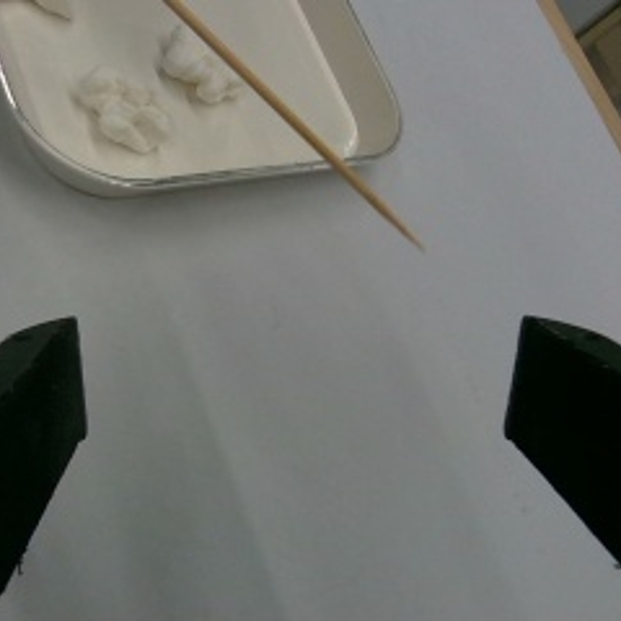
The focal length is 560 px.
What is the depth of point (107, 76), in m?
0.163
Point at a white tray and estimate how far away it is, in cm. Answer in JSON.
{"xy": [296, 37], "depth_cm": 23.3}
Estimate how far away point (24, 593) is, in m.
0.121
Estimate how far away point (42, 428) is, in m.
0.076
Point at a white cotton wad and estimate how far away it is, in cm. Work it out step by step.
Pixel: (195, 65)
Edges: (169, 42), (225, 99)
Apparent span = √((225 - 169)² + (99 - 42)²) = 80 px
Real span ≈ 2.6 cm
Depth = focal length × real span / apparent span = 560 × 2.6 / 80 = 18.2 cm
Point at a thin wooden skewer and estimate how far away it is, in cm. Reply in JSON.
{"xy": [342, 172], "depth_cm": 19.7}
